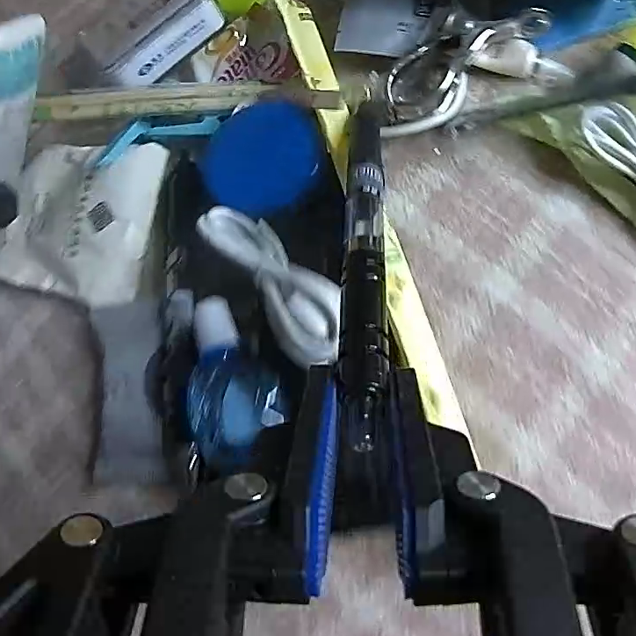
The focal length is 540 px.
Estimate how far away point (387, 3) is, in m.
0.236
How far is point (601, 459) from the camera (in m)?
0.163
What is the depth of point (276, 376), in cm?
17.1
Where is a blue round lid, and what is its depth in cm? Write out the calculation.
Location: (260, 165)
Edge pixels: (203, 181), (320, 136)
Size in the image = sqrt((320 - 203)^2 + (181 - 136)^2) = 125 px
Real size ≈ 4.9 cm
Depth = focal length * real size / size in the image = 540 * 4.9 / 125 = 21.2 cm
